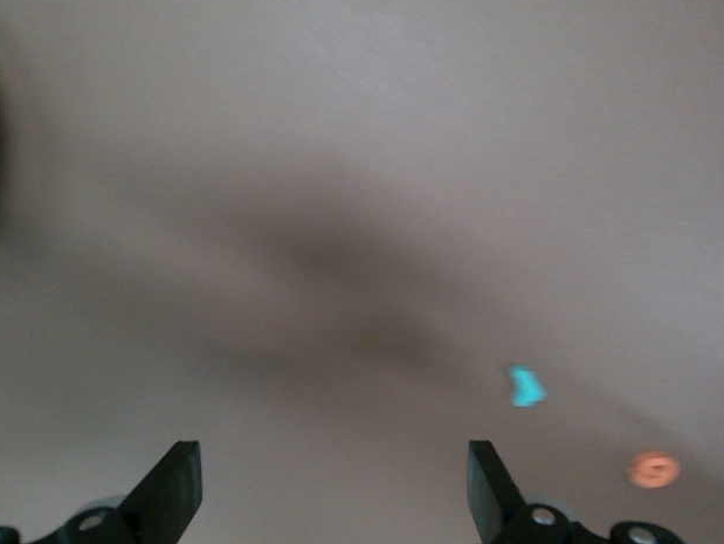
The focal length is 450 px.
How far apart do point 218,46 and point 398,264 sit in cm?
14.8

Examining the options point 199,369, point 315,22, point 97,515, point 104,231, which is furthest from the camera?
point 199,369

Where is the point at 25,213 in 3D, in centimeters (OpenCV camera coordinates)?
(-18.8, -3.3, 25.2)

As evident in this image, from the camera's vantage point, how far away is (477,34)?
22.8 centimetres

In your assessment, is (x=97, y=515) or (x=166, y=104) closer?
(x=97, y=515)

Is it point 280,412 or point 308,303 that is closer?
point 308,303

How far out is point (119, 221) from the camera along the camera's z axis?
25.4 centimetres

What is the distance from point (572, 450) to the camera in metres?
0.30

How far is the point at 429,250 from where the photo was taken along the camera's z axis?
0.26m

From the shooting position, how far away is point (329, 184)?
25.0cm

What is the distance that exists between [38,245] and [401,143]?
0.21 m

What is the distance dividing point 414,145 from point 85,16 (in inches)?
6.91

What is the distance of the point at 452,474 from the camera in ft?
1.01

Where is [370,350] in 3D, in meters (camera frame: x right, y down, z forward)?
(0.005, 0.048, 0.280)

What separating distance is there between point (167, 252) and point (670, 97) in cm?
28.7

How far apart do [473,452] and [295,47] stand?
0.667 feet

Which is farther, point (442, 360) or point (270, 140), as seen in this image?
point (442, 360)

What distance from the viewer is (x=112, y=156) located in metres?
0.24

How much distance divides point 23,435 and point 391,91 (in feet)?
1.04

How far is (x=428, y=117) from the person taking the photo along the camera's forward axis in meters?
0.24

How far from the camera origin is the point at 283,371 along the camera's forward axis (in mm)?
283

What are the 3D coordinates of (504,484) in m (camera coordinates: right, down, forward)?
(0.038, 0.056, 0.118)

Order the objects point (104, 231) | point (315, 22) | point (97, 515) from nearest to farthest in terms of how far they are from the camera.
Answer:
1. point (97, 515)
2. point (315, 22)
3. point (104, 231)
